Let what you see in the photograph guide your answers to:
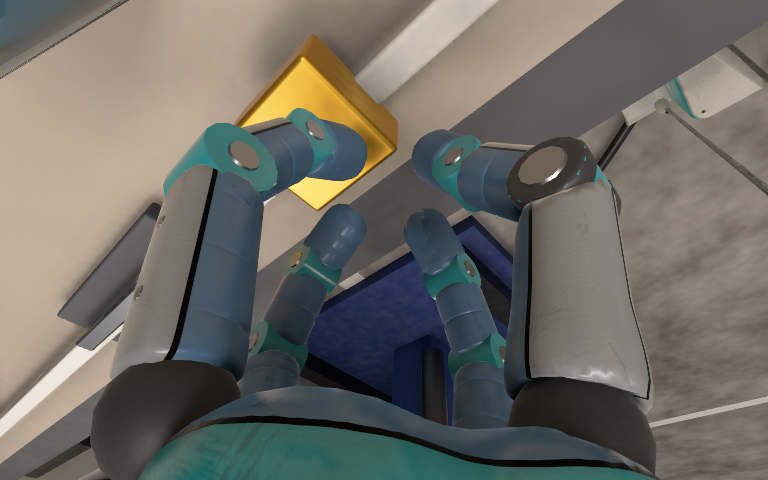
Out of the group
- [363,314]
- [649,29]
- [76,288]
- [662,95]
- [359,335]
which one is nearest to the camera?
[649,29]

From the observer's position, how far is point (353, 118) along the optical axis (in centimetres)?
13.3

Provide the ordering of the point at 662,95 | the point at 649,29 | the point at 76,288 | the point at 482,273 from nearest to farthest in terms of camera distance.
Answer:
the point at 649,29 → the point at 76,288 → the point at 662,95 → the point at 482,273

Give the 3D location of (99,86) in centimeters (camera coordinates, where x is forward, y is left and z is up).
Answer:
(16.9, 12.1, 6.5)

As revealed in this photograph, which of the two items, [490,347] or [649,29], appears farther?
[649,29]

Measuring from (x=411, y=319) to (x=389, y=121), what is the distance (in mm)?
1691

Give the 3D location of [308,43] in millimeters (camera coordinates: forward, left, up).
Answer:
(128, 24, 63)

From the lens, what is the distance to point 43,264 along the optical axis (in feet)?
0.828

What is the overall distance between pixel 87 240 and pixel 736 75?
1142 millimetres

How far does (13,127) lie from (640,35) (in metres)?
0.270

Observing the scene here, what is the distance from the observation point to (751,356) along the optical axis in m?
1.962

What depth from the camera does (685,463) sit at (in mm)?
2984

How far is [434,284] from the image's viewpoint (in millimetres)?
127

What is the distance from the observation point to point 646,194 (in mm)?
1331

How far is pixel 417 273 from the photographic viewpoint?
1571 millimetres

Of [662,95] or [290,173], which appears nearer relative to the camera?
[290,173]

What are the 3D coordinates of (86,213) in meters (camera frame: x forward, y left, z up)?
(0.220, 0.165, 0.015)

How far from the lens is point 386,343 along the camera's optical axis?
1933mm

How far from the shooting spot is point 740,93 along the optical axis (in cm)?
85.4

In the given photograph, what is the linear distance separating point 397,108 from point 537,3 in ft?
0.206

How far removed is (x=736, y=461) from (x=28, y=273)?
164.75 inches

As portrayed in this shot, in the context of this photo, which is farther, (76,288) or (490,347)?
(76,288)

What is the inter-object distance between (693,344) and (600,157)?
1.304 metres
